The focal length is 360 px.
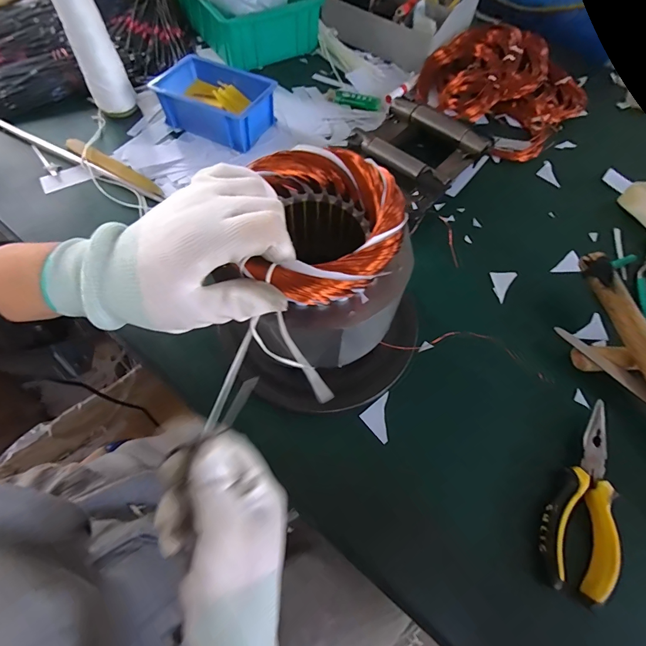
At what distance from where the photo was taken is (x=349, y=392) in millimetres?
331

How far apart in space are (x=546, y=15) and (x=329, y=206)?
2.388 feet

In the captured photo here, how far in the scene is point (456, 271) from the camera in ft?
1.365

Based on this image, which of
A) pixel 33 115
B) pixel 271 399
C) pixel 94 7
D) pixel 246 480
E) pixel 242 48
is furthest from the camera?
pixel 242 48

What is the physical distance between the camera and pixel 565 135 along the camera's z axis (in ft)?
1.814

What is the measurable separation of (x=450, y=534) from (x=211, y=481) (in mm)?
213

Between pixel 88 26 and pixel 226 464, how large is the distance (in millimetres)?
545

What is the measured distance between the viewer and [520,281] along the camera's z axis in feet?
1.349

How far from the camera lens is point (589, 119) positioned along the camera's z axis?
0.573 m

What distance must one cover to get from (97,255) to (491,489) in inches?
14.14

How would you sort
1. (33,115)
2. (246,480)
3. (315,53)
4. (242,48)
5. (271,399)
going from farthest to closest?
(315,53) → (242,48) → (33,115) → (271,399) → (246,480)

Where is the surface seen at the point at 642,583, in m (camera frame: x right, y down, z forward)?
(0.261, 0.213, 0.296)

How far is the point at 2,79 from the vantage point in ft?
1.700

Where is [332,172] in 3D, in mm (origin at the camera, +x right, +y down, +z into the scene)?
(8, -117, 280)

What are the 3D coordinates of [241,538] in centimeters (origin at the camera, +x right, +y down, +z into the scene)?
(-4.8, 12.7, 21.3)

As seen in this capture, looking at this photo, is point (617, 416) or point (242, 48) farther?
point (242, 48)

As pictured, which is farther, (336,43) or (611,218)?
(336,43)

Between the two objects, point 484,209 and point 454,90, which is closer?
point 484,209

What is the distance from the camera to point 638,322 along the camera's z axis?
344 mm

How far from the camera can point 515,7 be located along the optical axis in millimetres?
698

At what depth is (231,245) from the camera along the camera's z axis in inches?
8.06

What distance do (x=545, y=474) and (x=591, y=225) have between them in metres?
0.337

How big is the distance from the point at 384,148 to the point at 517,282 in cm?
22.5
